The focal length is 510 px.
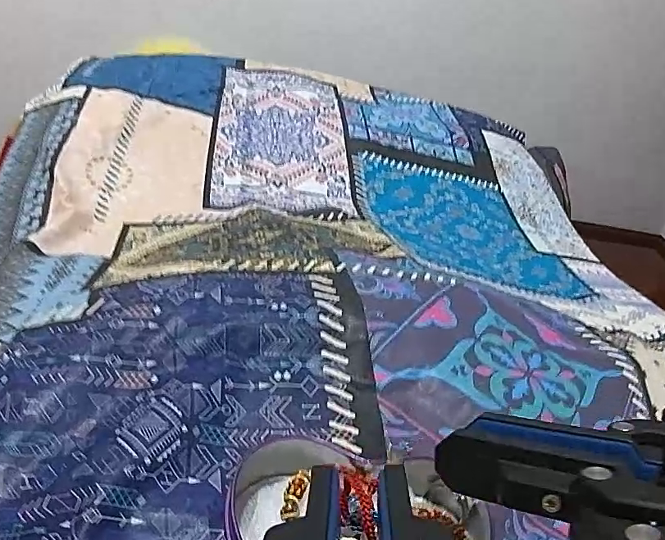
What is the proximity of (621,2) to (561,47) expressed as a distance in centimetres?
31.2

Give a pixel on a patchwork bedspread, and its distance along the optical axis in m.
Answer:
(164, 393), 0.219 m

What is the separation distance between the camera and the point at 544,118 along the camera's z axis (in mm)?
1580

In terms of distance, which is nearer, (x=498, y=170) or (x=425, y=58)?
(x=498, y=170)

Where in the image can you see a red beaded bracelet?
(357, 488)

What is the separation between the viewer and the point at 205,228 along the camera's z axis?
44.4 centimetres

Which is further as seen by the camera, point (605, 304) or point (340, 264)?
point (605, 304)

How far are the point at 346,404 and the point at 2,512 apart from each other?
0.560 ft

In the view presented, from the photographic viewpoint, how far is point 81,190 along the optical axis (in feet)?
1.47

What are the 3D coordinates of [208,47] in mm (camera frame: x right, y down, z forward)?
(-340, -623, 1264)

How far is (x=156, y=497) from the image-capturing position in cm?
17.8

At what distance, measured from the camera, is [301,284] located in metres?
0.29

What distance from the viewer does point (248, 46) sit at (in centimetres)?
129.0

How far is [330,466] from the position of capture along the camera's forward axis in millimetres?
110

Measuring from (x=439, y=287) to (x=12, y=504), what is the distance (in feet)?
0.89

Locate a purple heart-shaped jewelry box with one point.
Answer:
(252, 483)

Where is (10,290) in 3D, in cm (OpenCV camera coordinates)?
(-21.8, 0.5, 29.1)

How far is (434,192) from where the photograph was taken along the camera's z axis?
632 mm

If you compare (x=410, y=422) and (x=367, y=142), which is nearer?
(x=410, y=422)

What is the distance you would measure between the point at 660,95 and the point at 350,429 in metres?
1.99
